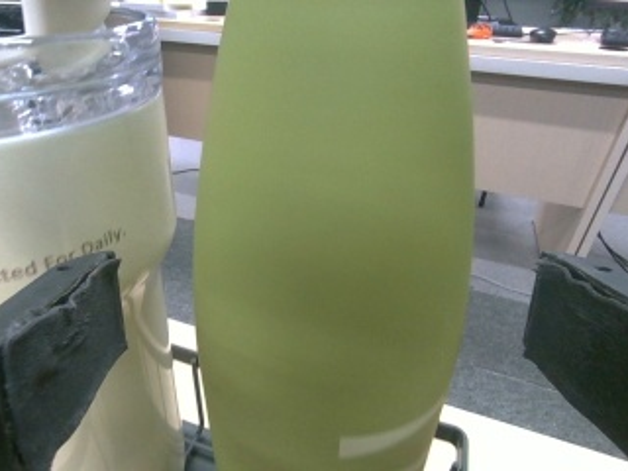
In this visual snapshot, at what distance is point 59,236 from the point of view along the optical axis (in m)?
0.094

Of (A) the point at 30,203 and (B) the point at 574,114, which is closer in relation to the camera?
(A) the point at 30,203

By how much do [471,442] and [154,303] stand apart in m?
0.249

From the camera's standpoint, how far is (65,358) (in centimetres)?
6.7

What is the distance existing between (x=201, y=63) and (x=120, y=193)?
1516 mm

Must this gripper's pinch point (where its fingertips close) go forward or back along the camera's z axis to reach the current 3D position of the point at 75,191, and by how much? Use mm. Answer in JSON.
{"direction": "back", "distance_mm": 19}

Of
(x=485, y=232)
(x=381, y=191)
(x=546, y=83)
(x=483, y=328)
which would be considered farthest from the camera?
(x=485, y=232)

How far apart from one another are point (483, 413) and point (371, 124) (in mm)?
1186

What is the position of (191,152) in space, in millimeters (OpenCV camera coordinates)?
(-670, -455, 2281)

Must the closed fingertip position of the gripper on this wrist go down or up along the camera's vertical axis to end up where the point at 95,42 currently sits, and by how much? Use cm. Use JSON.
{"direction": "up", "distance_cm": 5.1}

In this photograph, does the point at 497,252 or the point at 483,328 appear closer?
the point at 483,328

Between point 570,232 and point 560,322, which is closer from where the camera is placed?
point 560,322

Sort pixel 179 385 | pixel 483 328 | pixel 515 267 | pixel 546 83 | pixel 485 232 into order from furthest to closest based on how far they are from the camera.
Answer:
pixel 485 232, pixel 515 267, pixel 483 328, pixel 546 83, pixel 179 385

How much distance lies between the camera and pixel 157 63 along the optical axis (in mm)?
118

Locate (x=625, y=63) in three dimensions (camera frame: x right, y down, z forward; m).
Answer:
(0.765, -0.425, 1.108)

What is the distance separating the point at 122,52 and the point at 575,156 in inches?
55.39

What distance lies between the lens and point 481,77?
1.226 metres

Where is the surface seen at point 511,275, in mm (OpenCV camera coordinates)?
(702, 144, 1581)

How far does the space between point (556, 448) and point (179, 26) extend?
1540 millimetres

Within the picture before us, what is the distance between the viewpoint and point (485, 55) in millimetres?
1172

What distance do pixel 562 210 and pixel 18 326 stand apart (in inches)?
68.09

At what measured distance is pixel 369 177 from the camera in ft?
0.223

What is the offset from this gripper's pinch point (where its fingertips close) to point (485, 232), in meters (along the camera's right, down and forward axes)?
(0.709, -0.019, 1.715)

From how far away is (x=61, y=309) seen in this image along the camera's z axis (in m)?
0.065

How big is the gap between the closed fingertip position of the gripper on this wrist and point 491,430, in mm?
262

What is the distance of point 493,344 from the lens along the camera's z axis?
1286 millimetres

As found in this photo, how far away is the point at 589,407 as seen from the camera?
78 millimetres
